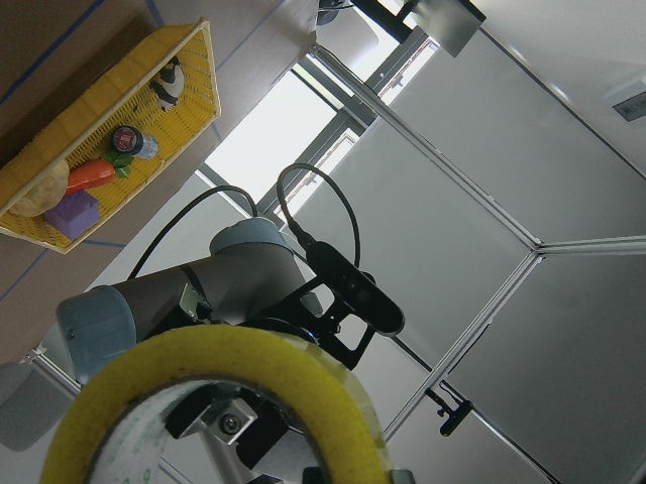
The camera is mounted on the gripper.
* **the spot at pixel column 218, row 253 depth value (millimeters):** 448
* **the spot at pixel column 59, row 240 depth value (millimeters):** 804
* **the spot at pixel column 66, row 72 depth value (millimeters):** 590
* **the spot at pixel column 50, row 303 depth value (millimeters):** 1154
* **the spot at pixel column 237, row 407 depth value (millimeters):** 195
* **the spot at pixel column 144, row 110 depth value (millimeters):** 811
